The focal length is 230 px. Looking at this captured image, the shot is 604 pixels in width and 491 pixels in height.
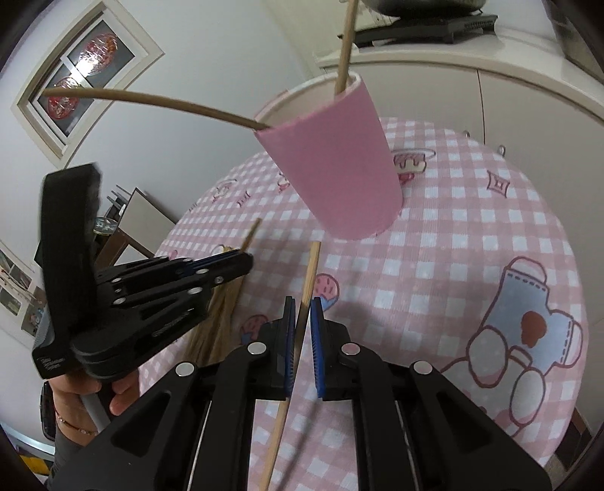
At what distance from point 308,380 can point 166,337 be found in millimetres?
93

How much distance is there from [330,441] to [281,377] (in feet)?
0.285

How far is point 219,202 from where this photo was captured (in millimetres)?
351

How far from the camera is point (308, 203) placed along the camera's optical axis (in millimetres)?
173

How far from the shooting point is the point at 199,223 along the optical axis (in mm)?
347

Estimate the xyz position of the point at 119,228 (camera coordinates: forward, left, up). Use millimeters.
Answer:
(810, 809, 79)

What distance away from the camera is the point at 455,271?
0.127 metres

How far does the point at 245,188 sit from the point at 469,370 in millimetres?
336

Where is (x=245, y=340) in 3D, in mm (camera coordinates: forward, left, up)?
(178, 46, -78)

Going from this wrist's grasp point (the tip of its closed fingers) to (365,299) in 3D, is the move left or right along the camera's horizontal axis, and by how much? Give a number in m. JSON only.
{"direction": "right", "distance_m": 0.043}

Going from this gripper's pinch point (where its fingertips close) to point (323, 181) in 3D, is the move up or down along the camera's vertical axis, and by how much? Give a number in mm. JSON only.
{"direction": "up", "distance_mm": 76}

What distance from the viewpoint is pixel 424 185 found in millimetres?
177

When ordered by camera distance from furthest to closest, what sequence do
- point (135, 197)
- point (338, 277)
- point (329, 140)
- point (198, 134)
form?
point (198, 134), point (135, 197), point (338, 277), point (329, 140)

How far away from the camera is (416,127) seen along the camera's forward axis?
22.5 cm

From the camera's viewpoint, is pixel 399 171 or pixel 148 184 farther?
pixel 148 184

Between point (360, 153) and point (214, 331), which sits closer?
point (360, 153)

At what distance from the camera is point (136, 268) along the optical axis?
0.474 feet

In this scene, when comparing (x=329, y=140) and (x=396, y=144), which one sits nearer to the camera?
(x=329, y=140)

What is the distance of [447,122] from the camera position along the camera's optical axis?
286 mm

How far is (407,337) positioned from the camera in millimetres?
122

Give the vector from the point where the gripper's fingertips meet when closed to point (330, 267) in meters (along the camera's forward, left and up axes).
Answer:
(0.051, -0.022, 0.020)

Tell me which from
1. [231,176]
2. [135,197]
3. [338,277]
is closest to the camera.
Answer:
[338,277]

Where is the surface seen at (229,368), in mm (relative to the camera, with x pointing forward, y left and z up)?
(66, 23, -39)

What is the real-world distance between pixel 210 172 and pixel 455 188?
157.8 centimetres

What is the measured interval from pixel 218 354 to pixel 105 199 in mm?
1663

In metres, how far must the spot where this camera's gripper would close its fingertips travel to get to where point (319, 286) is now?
0.049

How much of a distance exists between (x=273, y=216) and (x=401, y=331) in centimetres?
17.8
